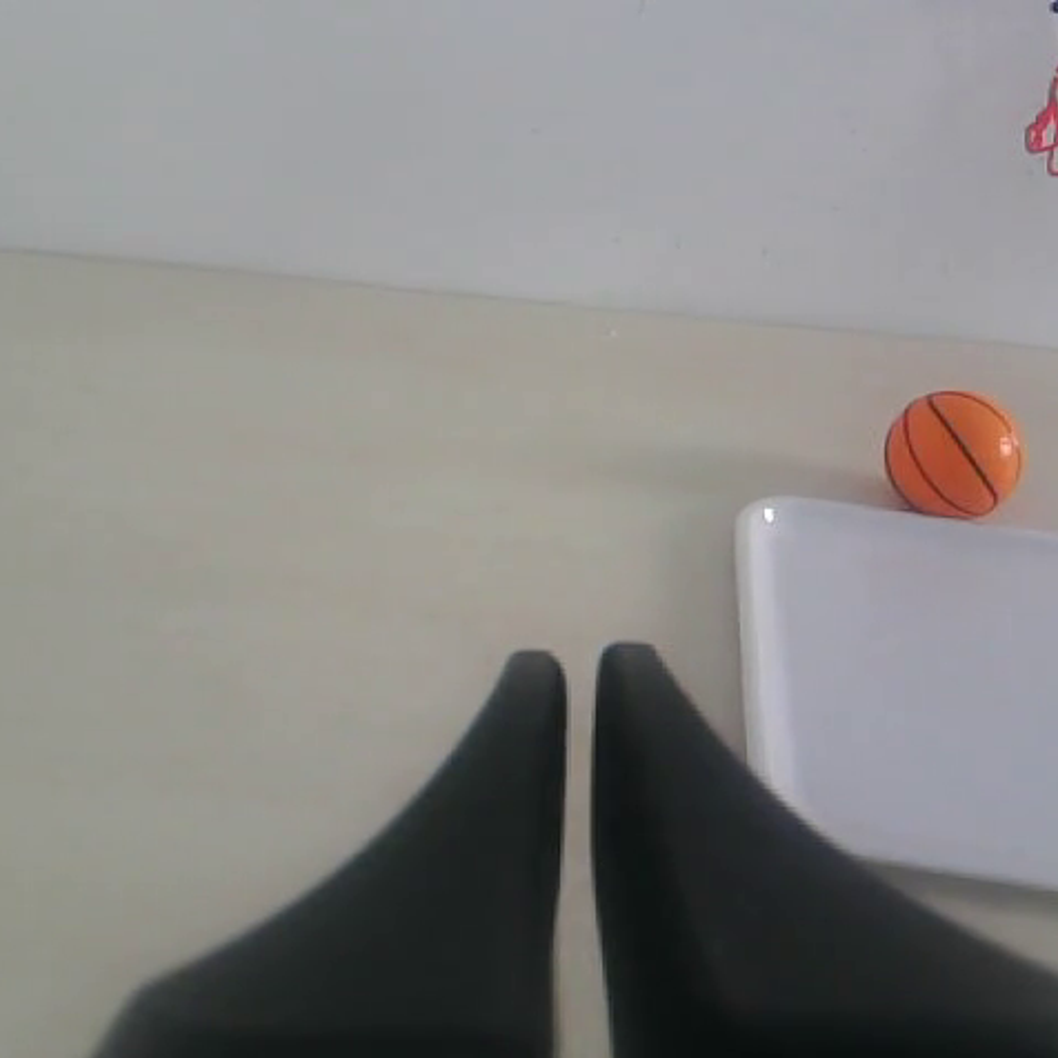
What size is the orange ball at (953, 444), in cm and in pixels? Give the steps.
Real size ≈ 5.8 cm
Edge pixels: (953, 392), (953, 516)
Size in pixels = 516 - 392 = 124 px
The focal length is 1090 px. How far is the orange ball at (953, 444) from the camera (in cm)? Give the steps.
Distance = focal length · real size / size in pixels = 1090 · 5.8 / 124 = 51.0 cm
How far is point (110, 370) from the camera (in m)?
0.566
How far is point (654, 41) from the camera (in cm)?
60.5
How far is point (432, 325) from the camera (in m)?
0.655
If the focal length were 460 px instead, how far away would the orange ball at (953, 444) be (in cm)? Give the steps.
Distance = focal length · real size / size in pixels = 460 · 5.8 / 124 = 21.5 cm
